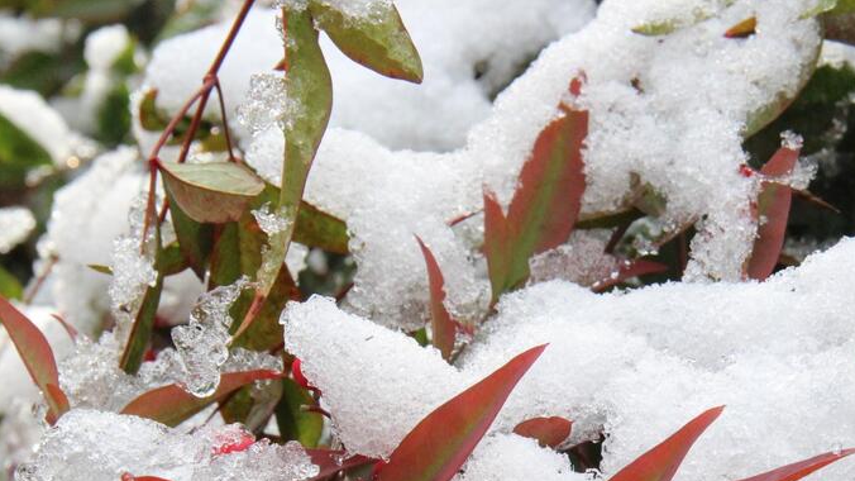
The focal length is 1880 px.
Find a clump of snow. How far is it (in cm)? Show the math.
Pixel: (163, 455)
Edges: (18, 479), (315, 472)
Apparent size = √((315 - 18)² + (479 - 472)²) = 297 px
Actual size ≈ 5.4 cm
Depth = focal length · actual size / apparent size = 1880 · 5.4 / 297 = 34.2 cm
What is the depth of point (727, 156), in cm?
39.7
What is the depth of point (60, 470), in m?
0.34
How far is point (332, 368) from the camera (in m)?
0.34
